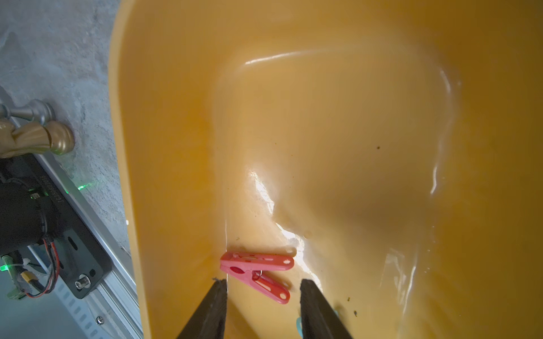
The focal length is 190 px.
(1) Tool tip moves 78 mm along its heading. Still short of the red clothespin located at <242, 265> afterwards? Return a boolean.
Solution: false
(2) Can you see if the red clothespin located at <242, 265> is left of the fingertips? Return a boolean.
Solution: true
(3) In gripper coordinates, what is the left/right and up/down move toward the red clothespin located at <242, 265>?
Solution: 17 mm to the left; 30 mm down
